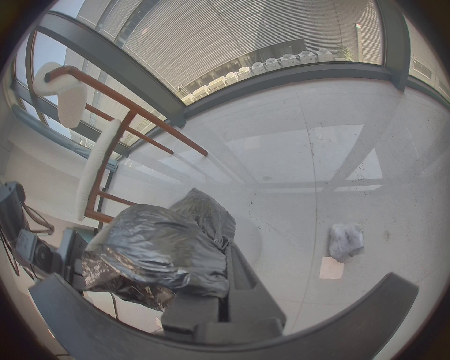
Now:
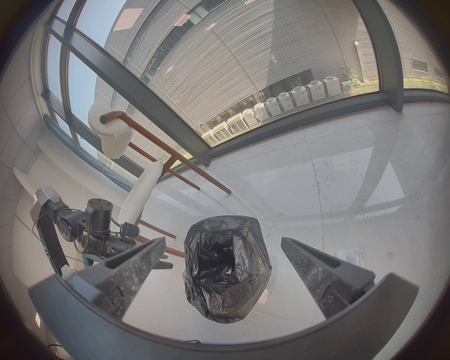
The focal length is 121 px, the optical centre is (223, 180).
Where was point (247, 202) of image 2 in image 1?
[226, 165]
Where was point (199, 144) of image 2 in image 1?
[173, 103]
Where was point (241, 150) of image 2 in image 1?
[221, 107]
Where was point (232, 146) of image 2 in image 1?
[210, 102]
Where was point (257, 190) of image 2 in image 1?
[238, 151]
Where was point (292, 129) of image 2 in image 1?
[281, 84]
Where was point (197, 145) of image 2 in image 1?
[171, 105]
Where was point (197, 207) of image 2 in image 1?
[171, 173]
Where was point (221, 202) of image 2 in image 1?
[196, 165]
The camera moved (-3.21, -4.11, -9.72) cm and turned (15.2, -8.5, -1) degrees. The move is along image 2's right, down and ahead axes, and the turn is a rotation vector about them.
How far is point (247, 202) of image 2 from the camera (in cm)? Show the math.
Match in image 1: (226, 165)
Lens distortion: small
With the camera's turn undone = (226, 165) rotated by (-15.2, 8.5, 1) degrees = (244, 198)
Shift in y = 198 - 202 = -4 px, too small to triangulate
Depth ~ 61.7 cm
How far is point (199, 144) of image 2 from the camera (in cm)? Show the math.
Match in image 1: (173, 103)
Lens distortion: too large to triangulate
Depth ~ 101.7 cm
